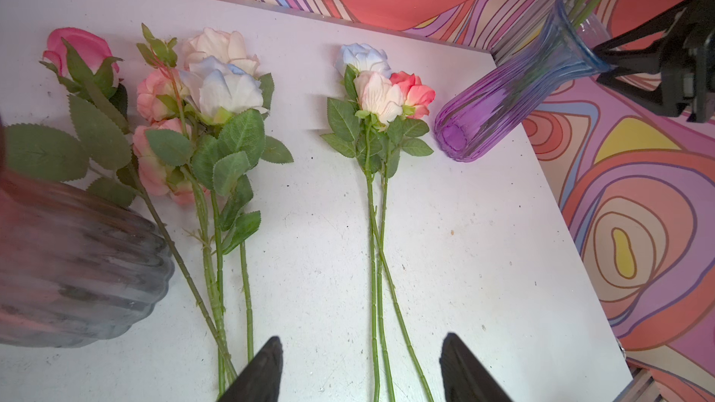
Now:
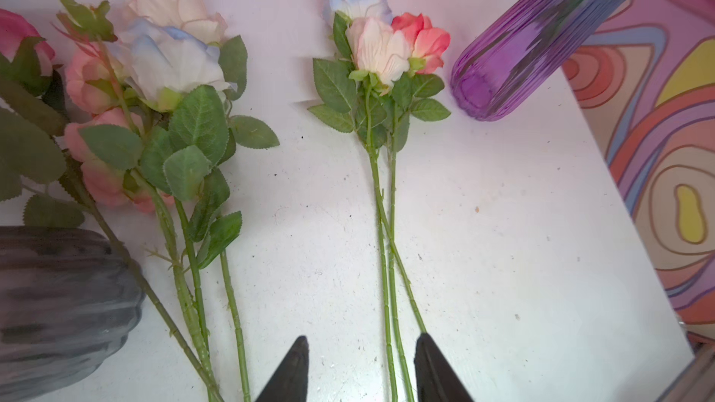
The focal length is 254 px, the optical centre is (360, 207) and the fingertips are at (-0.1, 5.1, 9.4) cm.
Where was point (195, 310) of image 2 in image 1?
[216, 288]
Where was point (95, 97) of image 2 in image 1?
[159, 107]
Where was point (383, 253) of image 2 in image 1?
[373, 260]
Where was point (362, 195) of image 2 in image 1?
[358, 210]
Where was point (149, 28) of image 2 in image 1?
[215, 64]
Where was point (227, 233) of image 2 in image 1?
[248, 227]
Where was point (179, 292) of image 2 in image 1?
[206, 270]
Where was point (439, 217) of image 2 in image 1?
[421, 236]
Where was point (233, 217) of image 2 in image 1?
[253, 214]
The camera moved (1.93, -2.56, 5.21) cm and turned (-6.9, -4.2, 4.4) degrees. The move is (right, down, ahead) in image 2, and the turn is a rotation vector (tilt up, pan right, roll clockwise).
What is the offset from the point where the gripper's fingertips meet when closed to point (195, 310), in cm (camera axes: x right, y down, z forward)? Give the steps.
Same point in image 1: (216, 288)
Lens distortion: small
Corrected for the turn = (216, 288) rotated by (6.9, 4.2, -4.4) degrees = (249, 262)
Disparity in x = 249 - 195 = 54 px
Pixels from centre = 249 - 360 = -111 px
Depth = (focal length * move right - pixels from centre * move ahead) / disparity = (254 * 1.93 - (-111) * 5.21) / 54 = (490.22 - (-578.31)) / 54 = 1068.53 / 54 = 19.8 cm
Right of the camera ~ -12.9 cm
Down from the camera ~ 7.6 cm
Offset = (right, down, depth) - fingertips = (-12.9, 7.6, 19.8) - (-0.1, 5.1, 9.4) = (-12.8, 2.5, 10.4) cm
Would closing now pinch that exact spot? no
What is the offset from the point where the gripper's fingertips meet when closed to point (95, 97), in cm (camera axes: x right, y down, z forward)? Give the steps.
Same point in image 1: (159, 107)
Lens distortion: small
Corrected for the turn = (159, 107) rotated by (6.9, 4.2, -4.4) degrees = (170, 92)
Disparity in x = 170 - 95 = 75 px
Pixels from centre = 170 - 360 = -190 px
Depth = (focal length * move right - pixels from centre * move ahead) / disparity = (254 * 1.93 - (-190) * 5.21) / 75 = (490.22 - (-989.9)) / 75 = 1480.12 / 75 = 19.7 cm
Right of the camera ~ -20.6 cm
Down from the camera ~ -8.0 cm
Offset = (right, down, depth) - fingertips = (-20.6, -8.0, 19.7) - (-0.1, 5.1, 9.4) = (-20.5, -13.1, 10.3) cm
Would closing now pinch that exact spot? no
